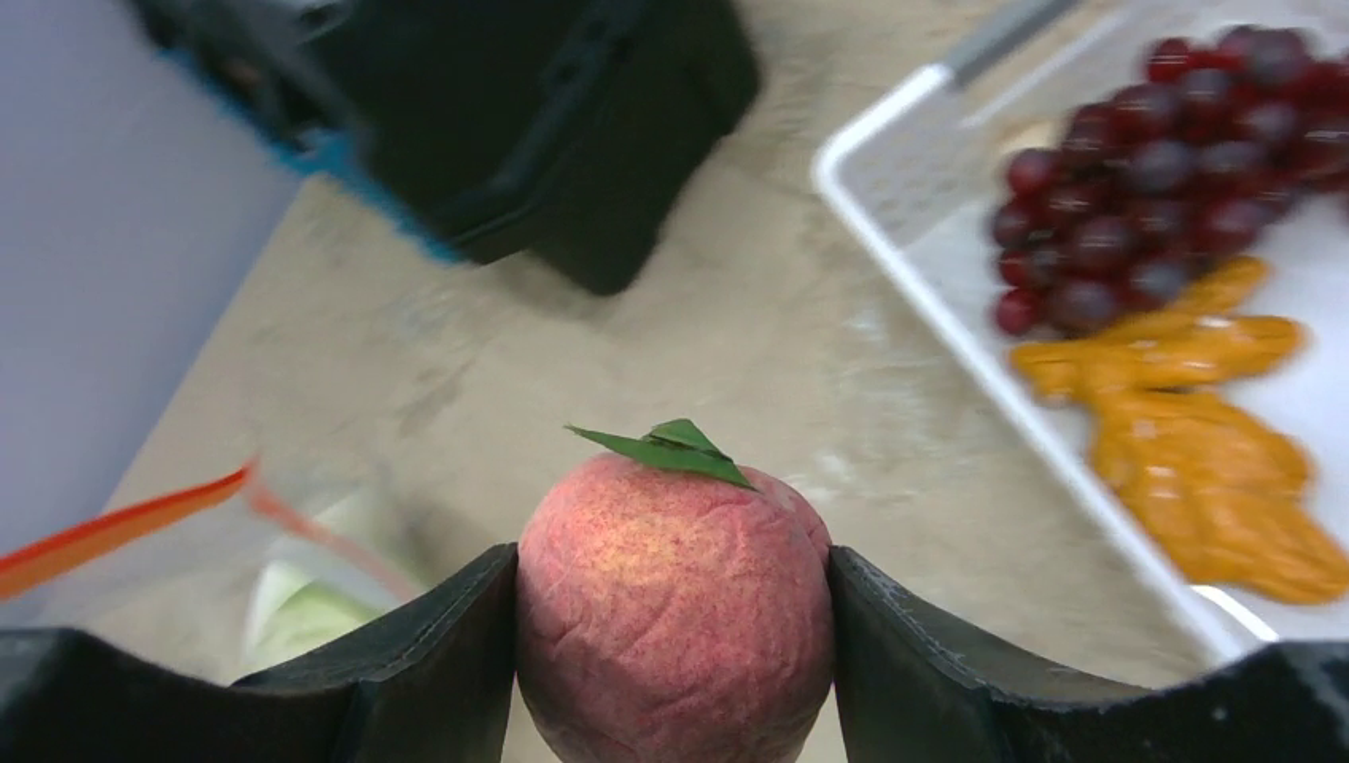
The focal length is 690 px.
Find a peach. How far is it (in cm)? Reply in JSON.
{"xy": [676, 619], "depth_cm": 10.6}
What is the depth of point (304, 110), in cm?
34.4
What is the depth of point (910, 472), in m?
0.307
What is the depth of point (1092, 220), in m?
0.246
